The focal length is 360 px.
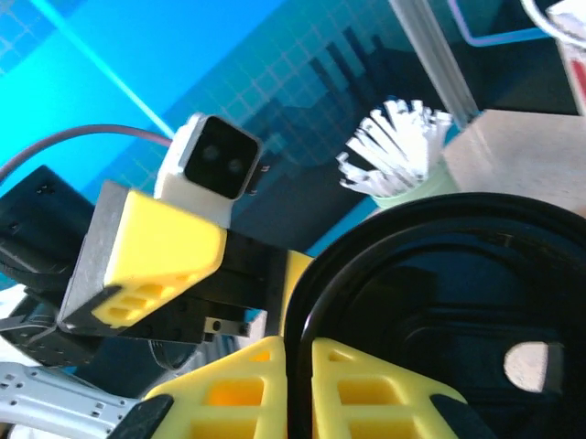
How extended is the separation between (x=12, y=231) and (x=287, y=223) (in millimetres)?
599

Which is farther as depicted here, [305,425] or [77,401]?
[77,401]

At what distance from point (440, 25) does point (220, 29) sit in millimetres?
420

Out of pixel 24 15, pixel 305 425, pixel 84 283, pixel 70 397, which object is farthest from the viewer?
pixel 24 15

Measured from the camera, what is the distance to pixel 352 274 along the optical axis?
0.09 metres

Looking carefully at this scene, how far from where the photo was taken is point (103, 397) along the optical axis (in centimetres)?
43.8

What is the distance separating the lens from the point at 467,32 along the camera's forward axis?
645 mm

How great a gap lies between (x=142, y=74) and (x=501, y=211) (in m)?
0.65

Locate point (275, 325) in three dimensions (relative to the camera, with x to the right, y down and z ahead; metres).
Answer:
(-0.012, 0.061, 0.215)

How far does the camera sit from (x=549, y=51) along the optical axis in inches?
21.14

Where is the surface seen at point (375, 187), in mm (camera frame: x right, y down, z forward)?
(103, -46, 455)

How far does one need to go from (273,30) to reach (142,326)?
0.62 meters

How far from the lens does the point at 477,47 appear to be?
649 millimetres

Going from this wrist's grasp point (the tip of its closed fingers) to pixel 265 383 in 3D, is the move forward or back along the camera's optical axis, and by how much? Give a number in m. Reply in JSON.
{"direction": "back", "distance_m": 0.026}

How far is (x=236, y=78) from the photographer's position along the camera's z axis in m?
0.65

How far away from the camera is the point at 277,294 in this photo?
0.22m

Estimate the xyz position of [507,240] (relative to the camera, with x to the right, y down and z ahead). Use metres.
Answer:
(0.052, 0.004, 0.086)

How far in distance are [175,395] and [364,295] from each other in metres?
0.05

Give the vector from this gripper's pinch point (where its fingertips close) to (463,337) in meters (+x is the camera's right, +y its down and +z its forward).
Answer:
(0.044, -0.004, 0.002)

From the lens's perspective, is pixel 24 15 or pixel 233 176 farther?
pixel 24 15

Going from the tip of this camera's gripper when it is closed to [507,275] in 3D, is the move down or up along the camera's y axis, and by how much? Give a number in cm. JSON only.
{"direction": "up", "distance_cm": 2.1}

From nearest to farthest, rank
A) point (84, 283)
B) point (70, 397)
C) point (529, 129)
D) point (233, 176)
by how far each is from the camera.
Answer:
point (84, 283) → point (233, 176) → point (70, 397) → point (529, 129)

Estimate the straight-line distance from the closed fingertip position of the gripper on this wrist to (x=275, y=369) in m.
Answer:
0.02

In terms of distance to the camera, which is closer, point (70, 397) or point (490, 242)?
point (490, 242)

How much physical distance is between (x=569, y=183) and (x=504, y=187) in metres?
0.09

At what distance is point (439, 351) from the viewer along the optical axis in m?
0.10

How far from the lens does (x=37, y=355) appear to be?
0.28 meters
